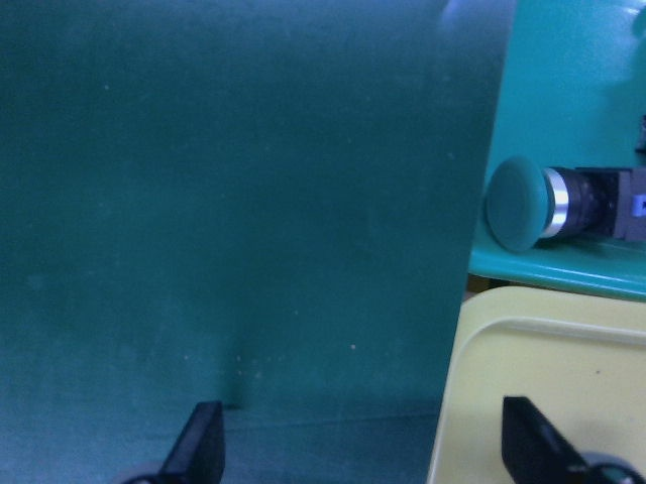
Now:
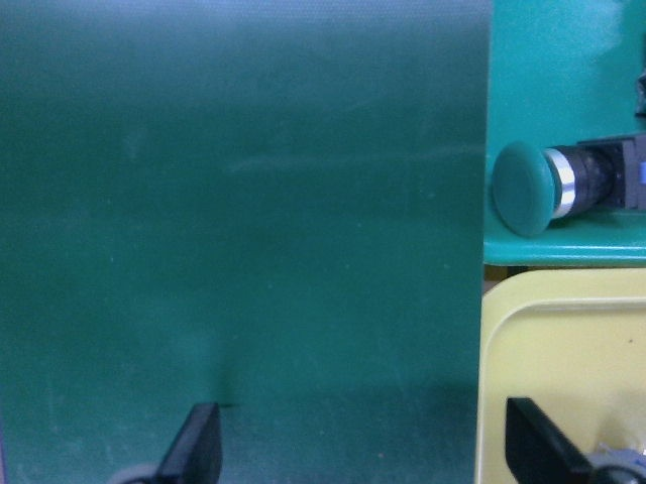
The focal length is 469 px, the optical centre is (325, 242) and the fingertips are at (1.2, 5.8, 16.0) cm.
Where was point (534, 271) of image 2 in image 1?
[515, 287]
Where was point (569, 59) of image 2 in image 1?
[579, 86]
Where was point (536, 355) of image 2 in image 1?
[504, 373]
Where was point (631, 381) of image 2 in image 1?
[592, 412]
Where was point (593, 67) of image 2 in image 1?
[601, 96]
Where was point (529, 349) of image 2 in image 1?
[498, 365]
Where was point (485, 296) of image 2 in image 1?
[463, 305]
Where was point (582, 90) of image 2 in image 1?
[588, 117]
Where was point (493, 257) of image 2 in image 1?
[477, 267]
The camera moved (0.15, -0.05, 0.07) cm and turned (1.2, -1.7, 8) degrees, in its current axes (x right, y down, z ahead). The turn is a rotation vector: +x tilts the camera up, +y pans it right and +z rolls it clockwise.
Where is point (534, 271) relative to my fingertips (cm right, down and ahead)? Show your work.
Match in image 1: (515, 287)
Lens distortion: small
With the camera's turn undone = (515, 287) rotated by (-1.2, 1.7, -8) degrees = (537, 269)
Shift in x = 537 − 534 = 3 px, too small to triangulate
Estimated depth ≈ 19.1 cm
Right of the camera = (x − centre x) × depth / focal length = (534 − 325) × 19.1 / 469 = 8.5 cm
Down from the camera = (y − centre y) × depth / focal length = (271 − 242) × 19.1 / 469 = 1.2 cm
Offset = (right, down, depth) − fingertips = (8.5, 1.2, 19.1) − (1.2, 5.8, 16.0) = (7.3, -4.6, 3.1) cm
If I closed now, would that point be between the fingertips? no
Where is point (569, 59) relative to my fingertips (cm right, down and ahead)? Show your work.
Match in image 1: (579, 86)
Lens distortion: small
With the camera's turn undone = (579, 86) rotated by (-1.2, 1.7, -8) degrees = (571, 59)
Shift in x = 571 − 569 = 2 px, too small to triangulate
Estimated depth ≈ 21.0 cm
Right of the camera = (x − centre x) × depth / focal length = (569 − 325) × 21.0 / 469 = 10.9 cm
Down from the camera = (y − centre y) × depth / focal length = (59 − 242) × 21.0 / 469 = -8.2 cm
Offset = (right, down, depth) − fingertips = (10.9, -8.2, 21.0) − (1.2, 5.8, 16.0) = (9.7, -14.0, 5.0) cm
If I closed now, would that point be between the fingertips? no
